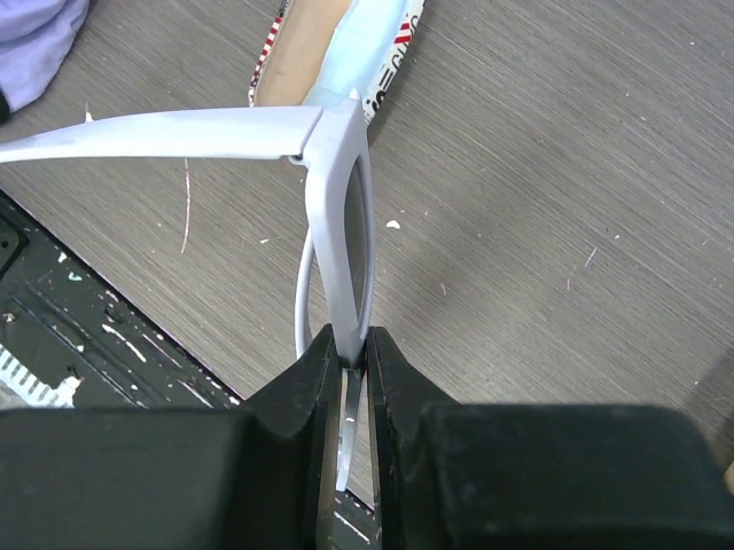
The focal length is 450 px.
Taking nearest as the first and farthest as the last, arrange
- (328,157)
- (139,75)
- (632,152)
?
(328,157) < (632,152) < (139,75)

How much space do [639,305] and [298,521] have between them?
1.160 feet

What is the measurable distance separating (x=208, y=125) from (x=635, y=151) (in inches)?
13.67

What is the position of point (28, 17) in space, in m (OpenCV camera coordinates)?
(-0.268, -0.211, 0.359)

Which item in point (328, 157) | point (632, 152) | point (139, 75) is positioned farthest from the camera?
point (139, 75)

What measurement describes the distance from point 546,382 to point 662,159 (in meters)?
0.190

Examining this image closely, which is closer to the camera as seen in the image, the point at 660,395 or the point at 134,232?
the point at 660,395

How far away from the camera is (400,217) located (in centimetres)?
35.9

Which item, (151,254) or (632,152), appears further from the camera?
(151,254)

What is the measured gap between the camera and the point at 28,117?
1.287 ft

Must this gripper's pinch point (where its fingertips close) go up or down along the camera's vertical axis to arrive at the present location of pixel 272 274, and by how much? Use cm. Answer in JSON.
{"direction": "up", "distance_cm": 2.3}

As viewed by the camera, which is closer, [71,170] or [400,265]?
[400,265]

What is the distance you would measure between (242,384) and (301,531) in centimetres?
32.4

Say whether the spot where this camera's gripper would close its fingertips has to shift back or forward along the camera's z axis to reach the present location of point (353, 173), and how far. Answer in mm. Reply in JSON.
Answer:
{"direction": "back", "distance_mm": 42}

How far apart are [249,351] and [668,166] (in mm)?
357

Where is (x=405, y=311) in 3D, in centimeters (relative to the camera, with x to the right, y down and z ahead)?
(3.5, 2.5, 36.0)

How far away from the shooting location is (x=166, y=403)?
1.254ft

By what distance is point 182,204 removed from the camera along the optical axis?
378 mm

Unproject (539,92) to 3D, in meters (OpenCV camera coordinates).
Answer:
(0.138, -0.145, 0.345)

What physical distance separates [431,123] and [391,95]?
1.54 inches

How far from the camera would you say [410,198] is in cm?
35.7

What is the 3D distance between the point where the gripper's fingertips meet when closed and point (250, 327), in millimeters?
242

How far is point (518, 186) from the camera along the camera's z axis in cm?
34.8

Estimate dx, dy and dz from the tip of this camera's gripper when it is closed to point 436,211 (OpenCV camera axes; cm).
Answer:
(6.2, -7.2, 20.6)

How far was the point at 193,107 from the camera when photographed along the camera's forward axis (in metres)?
0.375

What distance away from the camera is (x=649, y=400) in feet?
1.117

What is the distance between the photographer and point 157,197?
381 millimetres
